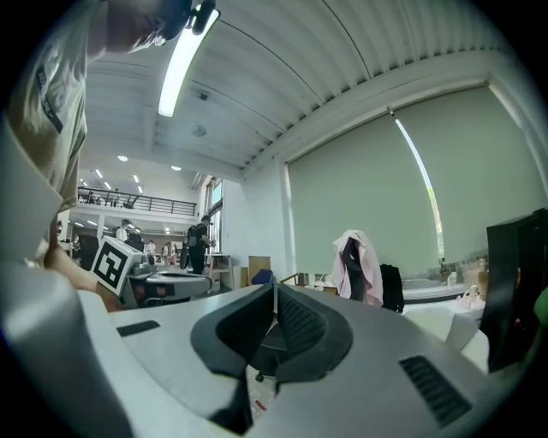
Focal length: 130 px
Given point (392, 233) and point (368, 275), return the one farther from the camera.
point (392, 233)

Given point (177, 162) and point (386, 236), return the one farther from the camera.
point (177, 162)

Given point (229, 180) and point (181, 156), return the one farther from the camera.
point (229, 180)

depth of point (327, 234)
5 feet

